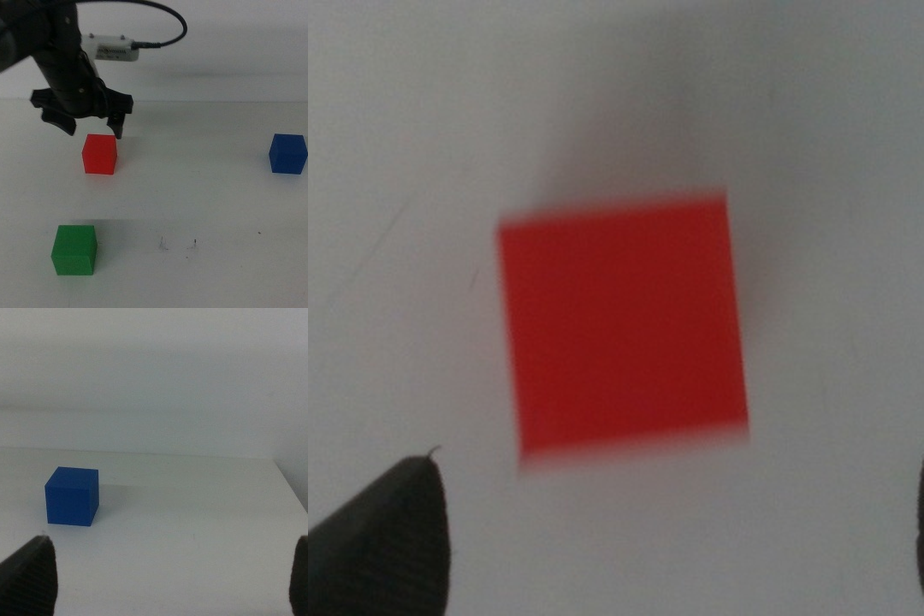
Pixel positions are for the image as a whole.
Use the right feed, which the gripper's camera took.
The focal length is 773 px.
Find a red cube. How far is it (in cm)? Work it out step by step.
Location: (620, 326)
Edges: (509, 340), (739, 316)
Size in the image = √((739 − 509)² + (340 − 316)²) = 231 px
Physical size ≈ 4.8 cm
Distance = focal length × physical size / size in the image = 773 × 4.8 / 231 = 16.1 cm
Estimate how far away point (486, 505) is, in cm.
21.3
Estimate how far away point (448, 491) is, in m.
0.212
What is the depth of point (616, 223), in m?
0.161
